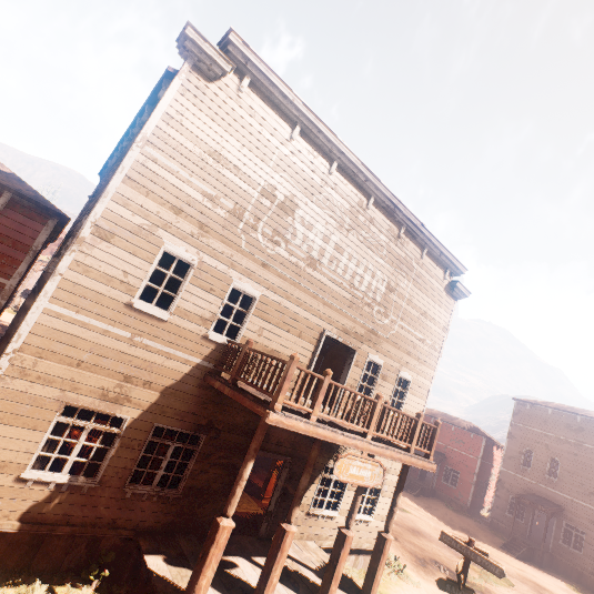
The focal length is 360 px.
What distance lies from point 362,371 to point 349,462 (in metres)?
5.02

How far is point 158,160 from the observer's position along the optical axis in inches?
329

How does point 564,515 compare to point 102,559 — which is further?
point 564,515

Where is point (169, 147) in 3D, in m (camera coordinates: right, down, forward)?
(-3.05, -3.62, 8.50)

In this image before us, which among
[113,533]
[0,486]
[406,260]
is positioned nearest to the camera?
[0,486]

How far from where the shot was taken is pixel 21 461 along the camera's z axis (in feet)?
24.1

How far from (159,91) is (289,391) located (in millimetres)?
9224

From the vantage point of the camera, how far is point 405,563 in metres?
16.1

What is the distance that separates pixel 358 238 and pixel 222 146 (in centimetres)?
546

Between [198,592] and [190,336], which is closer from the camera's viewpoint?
[198,592]

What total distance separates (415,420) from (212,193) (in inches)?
321

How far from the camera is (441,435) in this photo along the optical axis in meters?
35.2

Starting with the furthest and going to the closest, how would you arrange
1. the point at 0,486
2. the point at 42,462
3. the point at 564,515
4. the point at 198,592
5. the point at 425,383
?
the point at 564,515 > the point at 425,383 > the point at 42,462 > the point at 0,486 > the point at 198,592

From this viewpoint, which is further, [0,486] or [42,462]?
[42,462]

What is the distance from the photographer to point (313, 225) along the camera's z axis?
1115 cm

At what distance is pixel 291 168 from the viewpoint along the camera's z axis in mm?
10530

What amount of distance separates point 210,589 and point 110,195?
8.57 m

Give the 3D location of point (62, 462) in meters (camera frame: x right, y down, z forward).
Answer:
(-5.84, 4.11, 9.32)

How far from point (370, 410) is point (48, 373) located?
22.9 ft

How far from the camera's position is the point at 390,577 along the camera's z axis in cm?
1383

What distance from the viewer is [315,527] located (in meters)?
12.0

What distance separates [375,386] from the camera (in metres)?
13.3

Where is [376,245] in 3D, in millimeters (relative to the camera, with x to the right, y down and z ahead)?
(2968, -1908, 12902)
